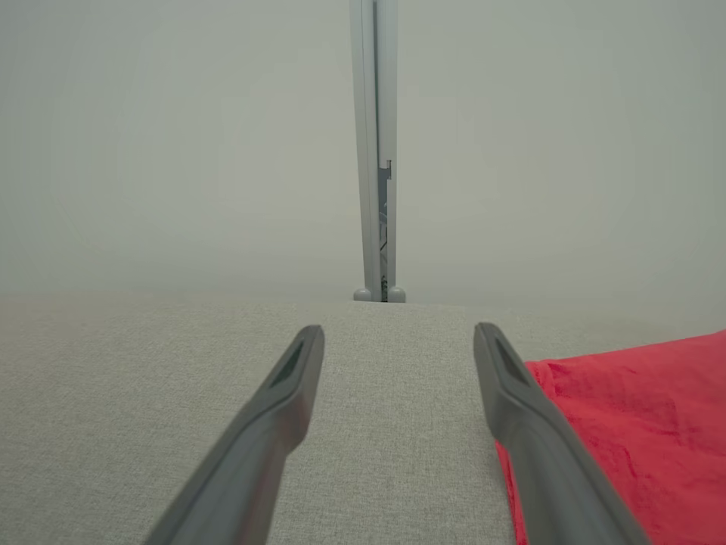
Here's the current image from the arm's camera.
Input: How far is pixel (54, 471) from where the picture was taken?
a) 16.0 centimeters b) 26.9 centimeters c) 9.6 centimeters d) 45.0 centimeters
Output: b)
Input: I'd like the distance from the camera to pixel (134, 84).
a) 72.1 centimeters b) 212.0 centimeters c) 123.6 centimeters
Output: a)
Input: Quick one: depth of pixel (200, 337)?
a) 41.9 centimeters b) 72.2 centimeters
Output: a)
Input: Pixel (570, 189) and pixel (59, 231): which one is nearer to the camera?
a) pixel (59, 231) b) pixel (570, 189)
Output: b)
Input: i need the depth for pixel (660, 146)
a) 33.3 centimeters b) 108.7 centimeters c) 60.2 centimeters d) 196.2 centimeters
Output: c)
Input: what is distance of pixel (671, 76) to the camera
a) 56.4 centimeters b) 103.9 centimeters c) 30.7 centimeters
Output: a)
Input: How distant is pixel (134, 84) from pixel (660, 146)?
a) 61.7 centimeters b) 93.2 centimeters
Output: b)
